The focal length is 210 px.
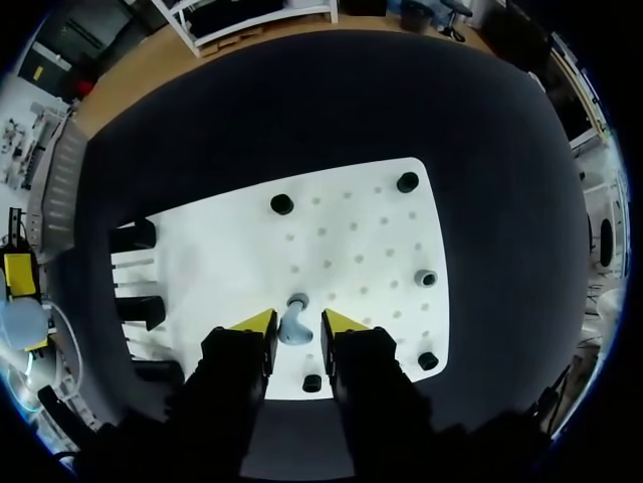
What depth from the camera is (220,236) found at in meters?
0.14

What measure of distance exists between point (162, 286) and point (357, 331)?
0.499 ft

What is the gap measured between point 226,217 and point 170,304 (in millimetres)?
88

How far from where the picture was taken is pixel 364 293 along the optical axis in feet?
0.41

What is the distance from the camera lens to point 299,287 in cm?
13.0

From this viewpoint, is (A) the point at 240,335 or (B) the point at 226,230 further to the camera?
(B) the point at 226,230

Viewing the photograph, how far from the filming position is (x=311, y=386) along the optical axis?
0.12 m

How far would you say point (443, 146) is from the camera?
5.18 inches

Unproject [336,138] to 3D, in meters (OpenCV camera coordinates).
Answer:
(0.020, -0.070, 0.142)

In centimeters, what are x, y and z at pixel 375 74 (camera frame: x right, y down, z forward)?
(6.0, -14.3, 14.3)

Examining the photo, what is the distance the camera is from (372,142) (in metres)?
0.14

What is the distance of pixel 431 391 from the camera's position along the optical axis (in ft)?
0.38

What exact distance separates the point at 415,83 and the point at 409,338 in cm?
21.1

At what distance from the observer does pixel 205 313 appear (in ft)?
0.45

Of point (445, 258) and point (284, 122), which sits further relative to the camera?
point (284, 122)

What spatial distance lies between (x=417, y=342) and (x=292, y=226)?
116 millimetres

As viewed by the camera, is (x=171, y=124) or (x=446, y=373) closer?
(x=446, y=373)
